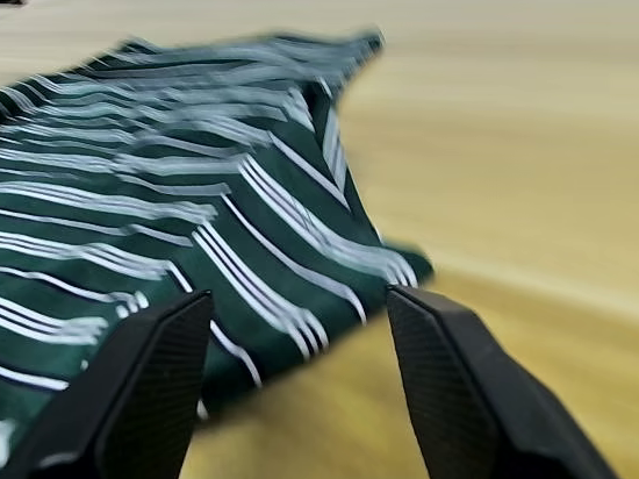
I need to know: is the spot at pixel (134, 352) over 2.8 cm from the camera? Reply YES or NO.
YES
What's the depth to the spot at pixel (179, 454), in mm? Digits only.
74
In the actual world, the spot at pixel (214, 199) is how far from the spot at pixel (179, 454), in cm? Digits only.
12.9
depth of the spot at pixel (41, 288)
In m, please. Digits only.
0.162
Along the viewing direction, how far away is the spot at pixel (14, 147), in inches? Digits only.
10.6
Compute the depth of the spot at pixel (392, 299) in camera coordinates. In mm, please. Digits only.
95
